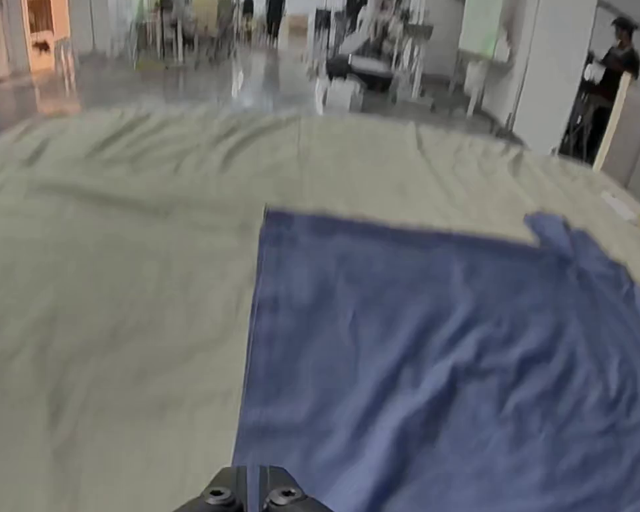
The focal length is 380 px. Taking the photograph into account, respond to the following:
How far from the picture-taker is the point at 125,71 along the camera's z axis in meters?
4.477

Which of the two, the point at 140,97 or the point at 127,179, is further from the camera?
the point at 140,97

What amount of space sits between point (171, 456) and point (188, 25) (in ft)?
20.929

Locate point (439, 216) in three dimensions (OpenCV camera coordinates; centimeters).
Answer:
(19.1, -6.5, 58.8)

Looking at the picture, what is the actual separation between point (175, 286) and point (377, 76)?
4.019m

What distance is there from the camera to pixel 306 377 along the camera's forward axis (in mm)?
303

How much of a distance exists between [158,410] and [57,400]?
0.294ft

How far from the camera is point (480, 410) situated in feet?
0.986

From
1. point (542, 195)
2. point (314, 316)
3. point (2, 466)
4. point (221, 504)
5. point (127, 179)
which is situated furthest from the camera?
point (542, 195)

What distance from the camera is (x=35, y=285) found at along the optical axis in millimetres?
338

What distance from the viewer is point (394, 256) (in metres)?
0.467

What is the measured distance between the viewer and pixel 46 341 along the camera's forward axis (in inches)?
11.07

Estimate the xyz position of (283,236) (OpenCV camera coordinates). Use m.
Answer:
(-0.044, -0.024, 0.466)

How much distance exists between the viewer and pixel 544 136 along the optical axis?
2776mm

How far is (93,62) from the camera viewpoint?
209.29 inches

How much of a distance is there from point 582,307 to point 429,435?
0.351 meters

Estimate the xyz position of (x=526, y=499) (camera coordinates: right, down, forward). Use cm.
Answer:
(17.5, 18.3, 23.3)

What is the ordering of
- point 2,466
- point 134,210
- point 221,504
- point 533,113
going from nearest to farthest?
point 221,504
point 2,466
point 134,210
point 533,113

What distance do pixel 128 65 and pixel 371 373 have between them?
20.406 feet

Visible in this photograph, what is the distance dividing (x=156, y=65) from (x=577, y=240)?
574.7 cm

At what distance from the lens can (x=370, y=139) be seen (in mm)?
871

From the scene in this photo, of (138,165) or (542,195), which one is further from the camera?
(542,195)

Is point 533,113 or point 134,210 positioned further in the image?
point 533,113
